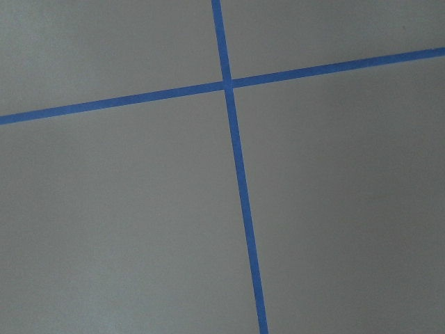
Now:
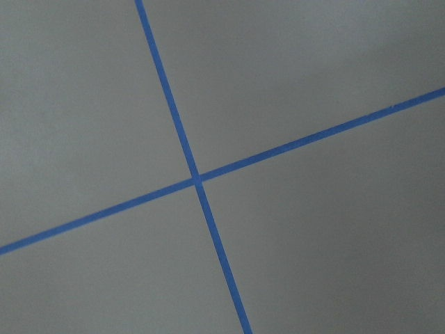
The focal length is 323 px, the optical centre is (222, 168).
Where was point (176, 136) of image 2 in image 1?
[214, 30]
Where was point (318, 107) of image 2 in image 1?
[381, 28]
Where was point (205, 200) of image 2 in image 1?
[233, 109]
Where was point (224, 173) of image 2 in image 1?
[259, 83]
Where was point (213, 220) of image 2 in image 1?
[238, 132]
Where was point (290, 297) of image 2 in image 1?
[301, 226]
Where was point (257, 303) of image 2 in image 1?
[266, 225]
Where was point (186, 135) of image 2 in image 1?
[226, 30]
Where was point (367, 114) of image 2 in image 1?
[433, 48]
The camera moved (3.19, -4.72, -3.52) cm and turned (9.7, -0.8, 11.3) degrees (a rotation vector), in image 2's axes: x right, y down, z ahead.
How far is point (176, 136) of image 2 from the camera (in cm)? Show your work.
Same point in image 1: (214, 30)
Lens distortion: small
Corrected for the turn = (214, 30) rotated by (-9.7, 0.8, -11.3) degrees = (199, 94)
Shift in y = 94 - 136 = -42 px
Pixels from centre = 94 - 168 = -74 px
Depth = (focal length · move down - pixels from centre · move ahead) / shift = (323 · (-4.72) - (-74) · (-3.52)) / (-42) = (-1524.56 - 260.48) / (-42) = -1785.04 / (-42) = 42.5 cm
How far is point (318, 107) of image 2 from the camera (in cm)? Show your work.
Same point in image 1: (381, 28)
Lens distortion: small
Corrected for the turn = (381, 28) rotated by (-9.7, 0.8, -11.3) degrees = (353, 62)
Shift in y = 62 - 107 = -45 px
Pixels from centre = 62 - 168 = -106 px
Depth = (focal length · move down - pixels from centre · move ahead) / shift = (323 · (-4.72) - (-106) · (-3.52)) / (-45) = (-1524.56 - 373.12) / (-45) = -1897.68 / (-45) = 42.2 cm
